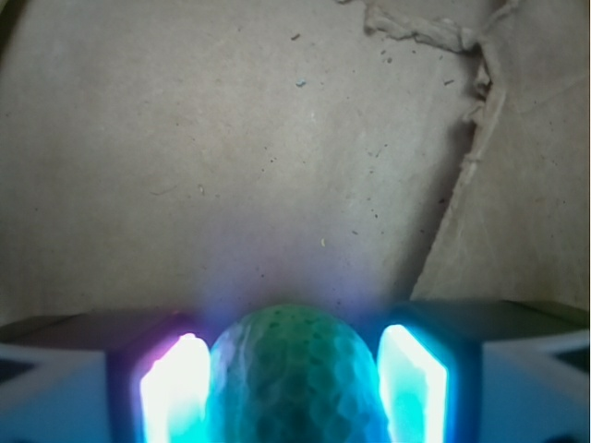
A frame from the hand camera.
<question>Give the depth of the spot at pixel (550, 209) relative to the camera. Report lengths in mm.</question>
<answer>About 73 millimeters</answer>
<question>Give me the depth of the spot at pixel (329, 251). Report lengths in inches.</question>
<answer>About 2.8 inches</answer>
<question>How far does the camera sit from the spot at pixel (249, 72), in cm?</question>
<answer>About 6.4 centimeters</answer>
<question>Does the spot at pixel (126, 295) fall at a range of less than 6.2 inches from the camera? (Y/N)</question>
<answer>Y</answer>
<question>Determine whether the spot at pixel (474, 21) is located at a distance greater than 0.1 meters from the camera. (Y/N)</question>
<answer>N</answer>
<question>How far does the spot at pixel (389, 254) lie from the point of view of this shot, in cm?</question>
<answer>About 7.3 centimeters</answer>
